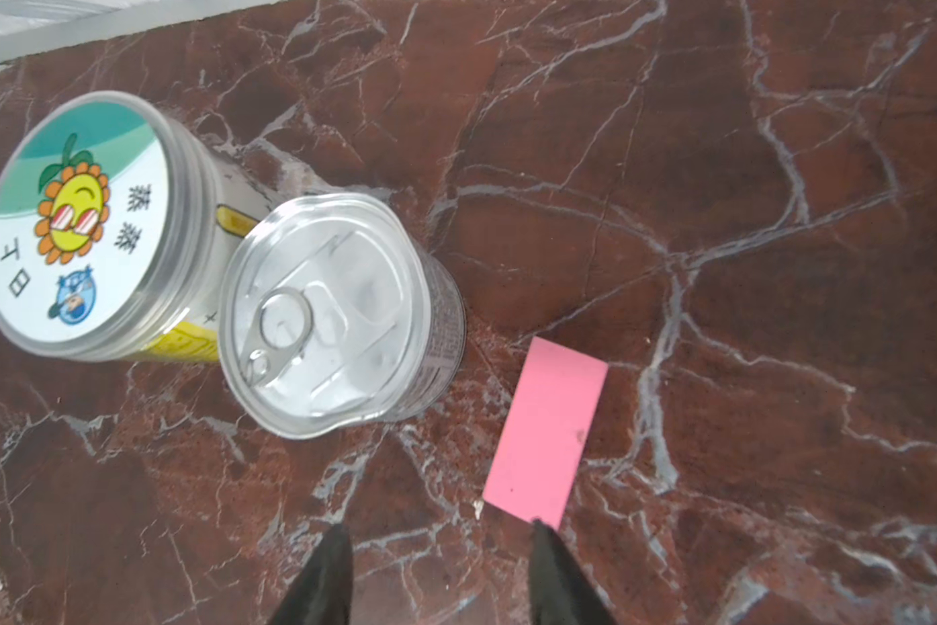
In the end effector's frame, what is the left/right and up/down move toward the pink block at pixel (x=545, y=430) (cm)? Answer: Shift 3.8 cm to the right and 3.2 cm down.
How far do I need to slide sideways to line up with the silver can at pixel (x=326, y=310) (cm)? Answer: Something like 3.7 cm to the left.
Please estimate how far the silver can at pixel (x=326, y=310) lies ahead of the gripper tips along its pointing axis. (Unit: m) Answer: I'd say 0.064 m.
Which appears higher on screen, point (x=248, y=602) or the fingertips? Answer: The fingertips are higher in the frame.
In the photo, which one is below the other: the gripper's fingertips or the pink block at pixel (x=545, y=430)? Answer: The gripper's fingertips appear below the pink block at pixel (x=545, y=430) in the photo.
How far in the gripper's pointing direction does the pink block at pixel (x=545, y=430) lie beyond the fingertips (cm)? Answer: About 6.5 cm, forward only.
